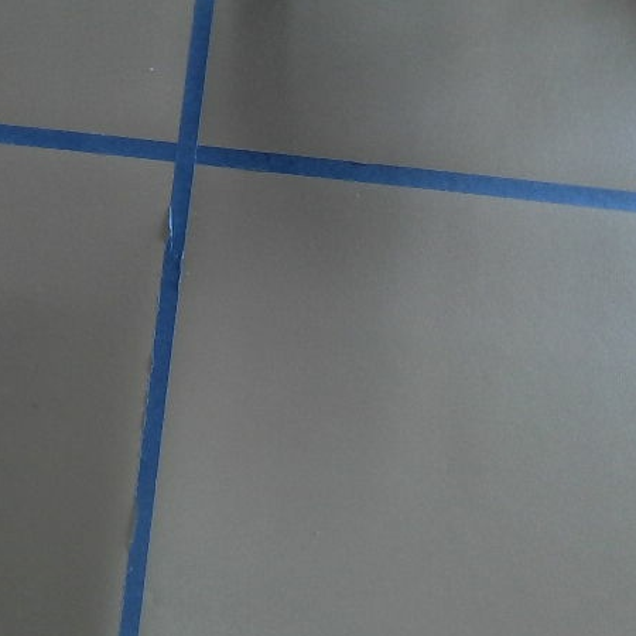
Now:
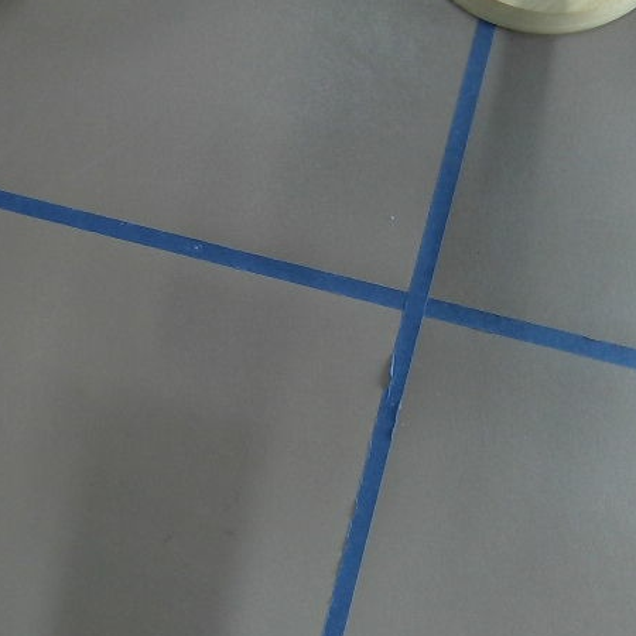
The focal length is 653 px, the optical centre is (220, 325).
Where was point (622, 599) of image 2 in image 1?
[413, 408]
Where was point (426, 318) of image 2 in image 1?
[197, 166]
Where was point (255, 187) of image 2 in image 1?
[10, 56]
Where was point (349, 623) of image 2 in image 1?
[161, 471]
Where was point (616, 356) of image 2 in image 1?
[385, 177]
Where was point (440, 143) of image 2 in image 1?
out of view
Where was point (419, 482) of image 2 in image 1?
[209, 327]
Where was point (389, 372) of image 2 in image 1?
[168, 225]
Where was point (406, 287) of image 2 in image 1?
[175, 138]
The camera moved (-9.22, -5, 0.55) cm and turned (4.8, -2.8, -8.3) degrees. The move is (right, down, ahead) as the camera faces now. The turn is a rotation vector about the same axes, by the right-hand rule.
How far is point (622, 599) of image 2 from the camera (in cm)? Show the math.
Same point in image 1: (413, 408)
Lens distortion: small
Corrected for the turn = (413, 408) rotated by (-4.8, 2.8, 8.3) degrees = (433, 496)
Disparity in x = 433 − 622 = -189 px
Pixels from centre = 433 − 220 = 213 px
Depth = (focal length × move right − pixels from centre × move ahead) ÷ disparity = (653 × (-9.22) − 213 × 0.55) ÷ (-189) = (-6020.66 − 117.15) ÷ (-189) = -6137.81 ÷ (-189) = 32.5 cm
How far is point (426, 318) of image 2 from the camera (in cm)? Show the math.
Same point in image 1: (197, 166)
Lens distortion: small
Corrected for the turn = (197, 166) rotated by (-4.8, 2.8, 8.3) degrees = (248, 223)
Disparity in x = 248 − 426 = -178 px
Pixels from centre = 248 − 220 = 28 px
Depth = (focal length × move right − pixels from centre × move ahead) ÷ disparity = (653 × (-9.22) − 28 × 0.55) ÷ (-178) = (-6020.66 − 15.4) ÷ (-178) = -6036.06 ÷ (-178) = 33.9 cm
